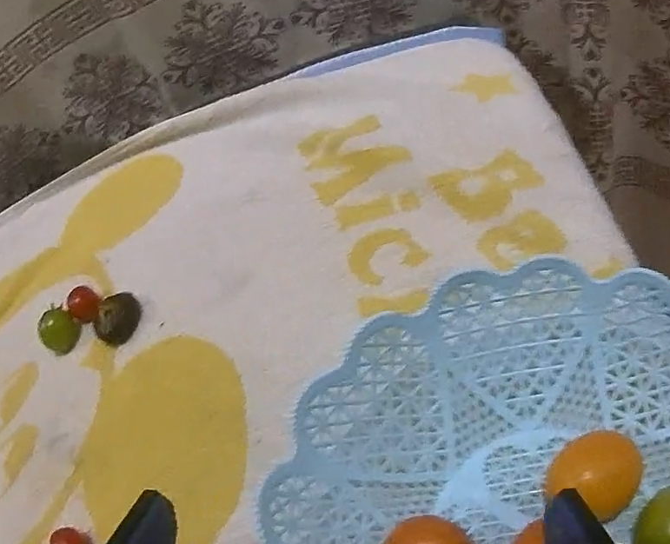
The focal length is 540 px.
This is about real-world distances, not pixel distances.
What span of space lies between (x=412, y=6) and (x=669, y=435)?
0.500 metres

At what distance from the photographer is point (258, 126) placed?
0.477 m

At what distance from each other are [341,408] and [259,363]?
105 millimetres

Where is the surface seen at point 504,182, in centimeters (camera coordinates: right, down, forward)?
(10.6, -5.9, 32.4)

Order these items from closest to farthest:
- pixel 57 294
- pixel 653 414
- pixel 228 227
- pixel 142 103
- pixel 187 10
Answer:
pixel 653 414
pixel 228 227
pixel 57 294
pixel 187 10
pixel 142 103

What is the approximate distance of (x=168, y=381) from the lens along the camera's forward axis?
329 millimetres

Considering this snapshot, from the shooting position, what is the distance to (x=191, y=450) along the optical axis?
28.8cm

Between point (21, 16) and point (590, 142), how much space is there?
0.651 m

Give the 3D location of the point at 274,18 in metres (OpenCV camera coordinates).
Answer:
(-0.067, -0.281, 0.539)

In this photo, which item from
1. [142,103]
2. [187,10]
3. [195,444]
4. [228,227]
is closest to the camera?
[195,444]

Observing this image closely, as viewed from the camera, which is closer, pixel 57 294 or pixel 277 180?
pixel 277 180

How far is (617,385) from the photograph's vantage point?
207mm

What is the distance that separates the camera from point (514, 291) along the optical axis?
220 mm

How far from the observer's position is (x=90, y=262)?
45.1 cm

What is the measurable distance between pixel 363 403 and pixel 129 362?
209mm

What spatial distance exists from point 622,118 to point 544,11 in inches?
6.28

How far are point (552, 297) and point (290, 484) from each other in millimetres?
134

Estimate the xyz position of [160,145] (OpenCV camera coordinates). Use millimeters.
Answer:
(-187, -140, 546)

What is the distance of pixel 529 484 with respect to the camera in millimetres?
205

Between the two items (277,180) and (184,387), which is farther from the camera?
(277,180)

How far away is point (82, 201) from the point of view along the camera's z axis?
53.9 cm

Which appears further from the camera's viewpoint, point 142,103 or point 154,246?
point 142,103

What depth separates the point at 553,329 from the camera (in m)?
0.220
